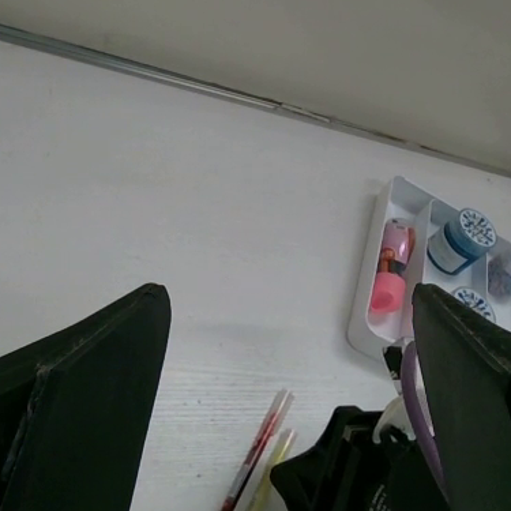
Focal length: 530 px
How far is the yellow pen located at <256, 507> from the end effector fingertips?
364 millimeters
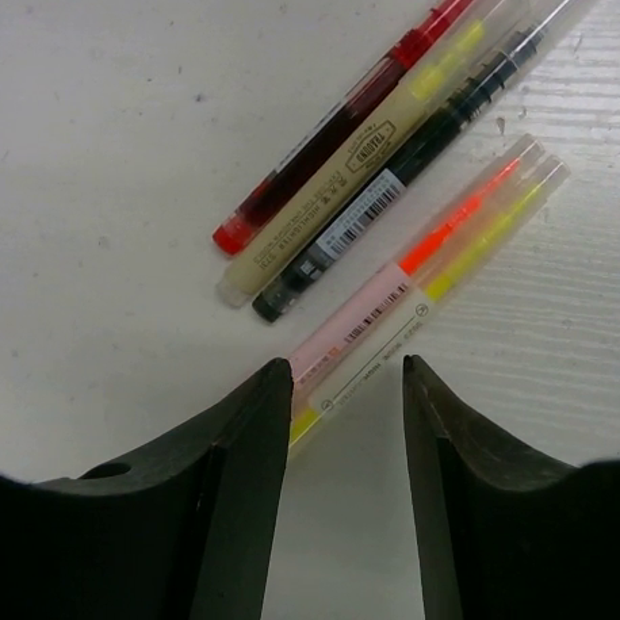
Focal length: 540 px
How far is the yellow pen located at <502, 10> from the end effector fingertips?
112 millimeters
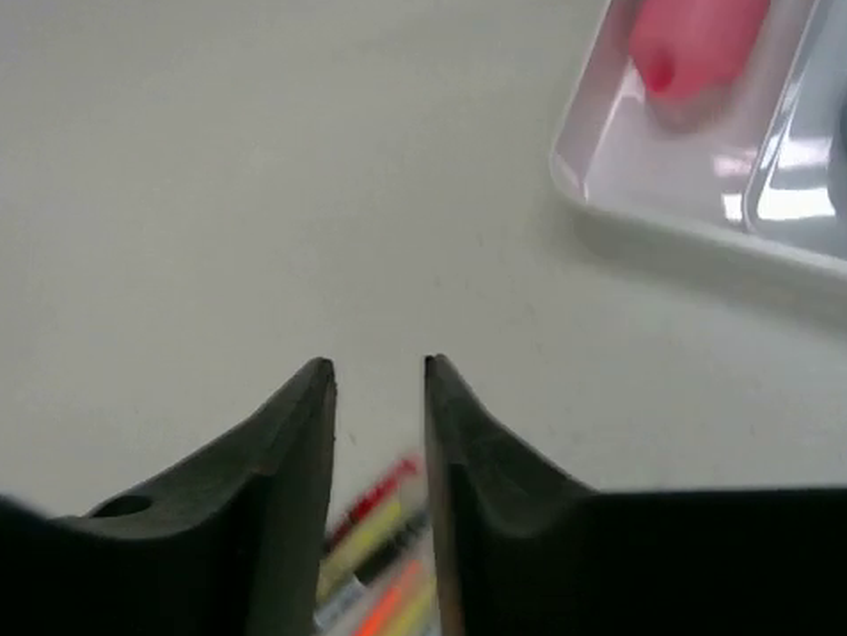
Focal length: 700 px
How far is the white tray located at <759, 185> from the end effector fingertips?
175 millimeters
